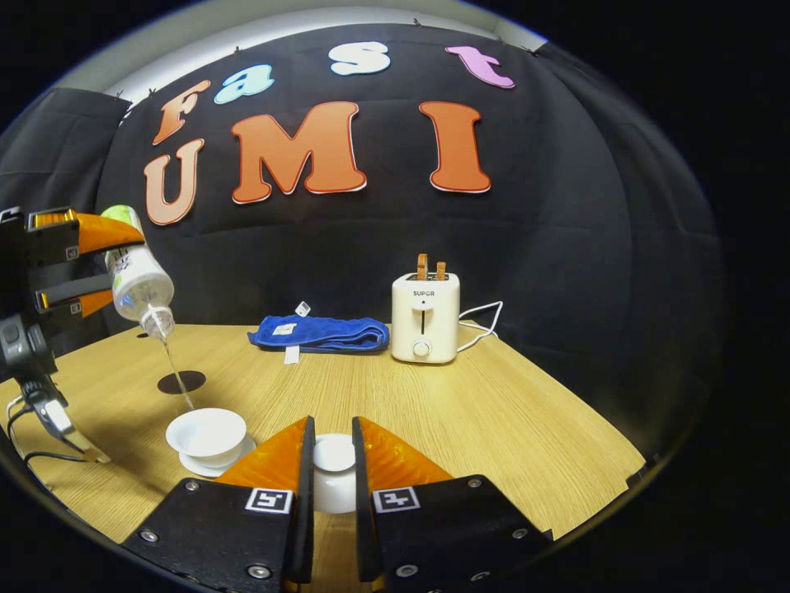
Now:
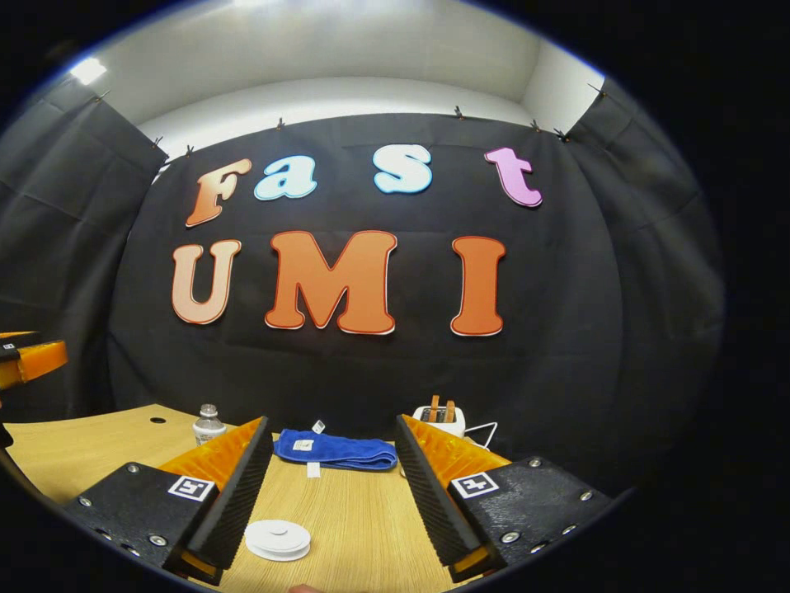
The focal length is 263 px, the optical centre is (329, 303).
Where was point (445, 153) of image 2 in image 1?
[404, 46]
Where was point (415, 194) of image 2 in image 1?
[374, 73]
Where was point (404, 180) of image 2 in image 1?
[361, 65]
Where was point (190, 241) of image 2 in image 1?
[158, 154]
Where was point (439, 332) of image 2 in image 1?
[419, 187]
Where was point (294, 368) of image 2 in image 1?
[268, 246]
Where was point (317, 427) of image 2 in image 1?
[302, 310]
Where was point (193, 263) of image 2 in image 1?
[162, 171]
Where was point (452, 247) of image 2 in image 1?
[419, 110]
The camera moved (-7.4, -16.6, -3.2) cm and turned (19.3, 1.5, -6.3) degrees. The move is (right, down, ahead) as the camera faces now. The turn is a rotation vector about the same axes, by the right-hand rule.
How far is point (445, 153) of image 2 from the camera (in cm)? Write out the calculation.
In image 1: (404, 46)
Lens distortion: too large to triangulate
Depth by eye: about 75.0 cm
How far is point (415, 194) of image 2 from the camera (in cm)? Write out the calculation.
In image 1: (374, 73)
Lens distortion: too large to triangulate
Depth by eye: about 72.6 cm
